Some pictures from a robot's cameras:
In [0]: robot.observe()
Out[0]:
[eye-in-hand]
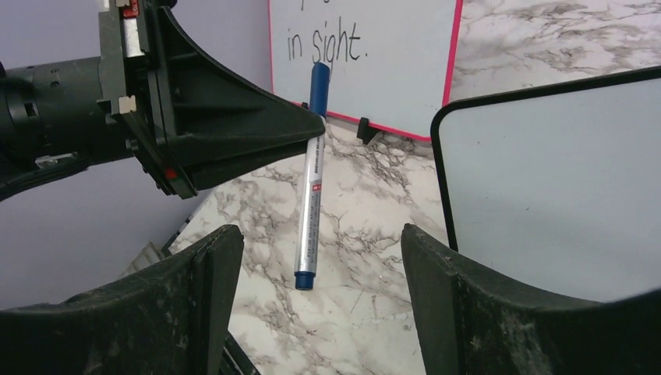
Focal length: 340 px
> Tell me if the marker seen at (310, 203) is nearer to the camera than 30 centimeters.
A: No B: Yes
B
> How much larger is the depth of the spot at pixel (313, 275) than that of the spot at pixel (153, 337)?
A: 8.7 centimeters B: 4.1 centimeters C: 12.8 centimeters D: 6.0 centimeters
A
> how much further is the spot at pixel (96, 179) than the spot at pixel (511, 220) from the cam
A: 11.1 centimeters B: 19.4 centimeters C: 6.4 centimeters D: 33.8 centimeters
D
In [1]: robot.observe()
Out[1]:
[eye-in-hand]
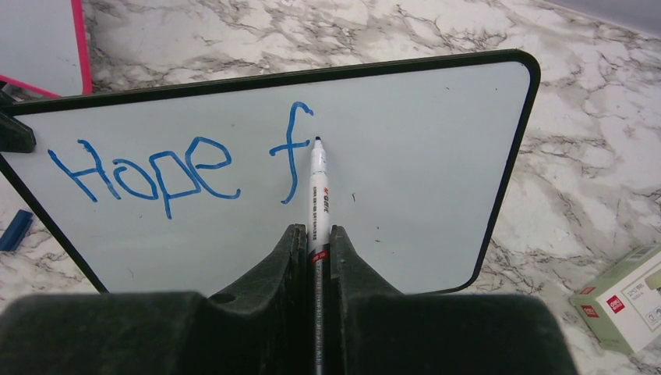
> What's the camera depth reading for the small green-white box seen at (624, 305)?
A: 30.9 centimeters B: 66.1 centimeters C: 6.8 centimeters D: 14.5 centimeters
A
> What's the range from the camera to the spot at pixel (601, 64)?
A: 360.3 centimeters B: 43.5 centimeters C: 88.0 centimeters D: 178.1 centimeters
B
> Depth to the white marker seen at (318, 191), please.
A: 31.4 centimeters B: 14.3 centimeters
B
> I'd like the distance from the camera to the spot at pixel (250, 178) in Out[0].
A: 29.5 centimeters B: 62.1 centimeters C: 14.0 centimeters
B
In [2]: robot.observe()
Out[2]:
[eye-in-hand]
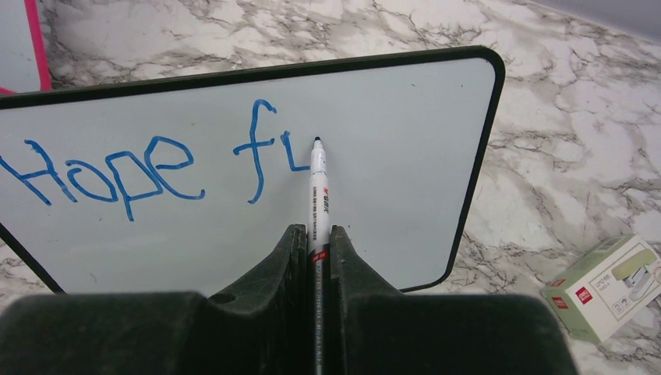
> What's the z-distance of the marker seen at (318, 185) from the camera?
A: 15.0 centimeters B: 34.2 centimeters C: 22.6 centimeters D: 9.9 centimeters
A
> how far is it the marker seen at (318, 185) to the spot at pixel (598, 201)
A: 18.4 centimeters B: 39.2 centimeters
B
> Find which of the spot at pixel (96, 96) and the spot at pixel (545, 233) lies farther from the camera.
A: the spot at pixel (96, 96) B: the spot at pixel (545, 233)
B
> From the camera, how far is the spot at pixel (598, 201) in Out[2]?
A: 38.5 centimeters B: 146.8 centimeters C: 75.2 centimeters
A
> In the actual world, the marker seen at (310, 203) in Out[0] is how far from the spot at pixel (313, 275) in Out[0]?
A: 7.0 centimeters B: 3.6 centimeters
B
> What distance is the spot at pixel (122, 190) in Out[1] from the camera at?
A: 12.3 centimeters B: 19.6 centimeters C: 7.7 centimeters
B
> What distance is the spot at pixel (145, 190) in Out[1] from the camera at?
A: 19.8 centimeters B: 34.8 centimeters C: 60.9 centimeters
A
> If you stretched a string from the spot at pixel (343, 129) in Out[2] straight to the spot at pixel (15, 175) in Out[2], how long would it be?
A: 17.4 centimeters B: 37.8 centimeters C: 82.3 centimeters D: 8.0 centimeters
A
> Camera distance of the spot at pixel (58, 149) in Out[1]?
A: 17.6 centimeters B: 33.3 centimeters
A
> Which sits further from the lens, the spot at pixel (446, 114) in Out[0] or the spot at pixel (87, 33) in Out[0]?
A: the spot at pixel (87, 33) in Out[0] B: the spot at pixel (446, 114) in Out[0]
A
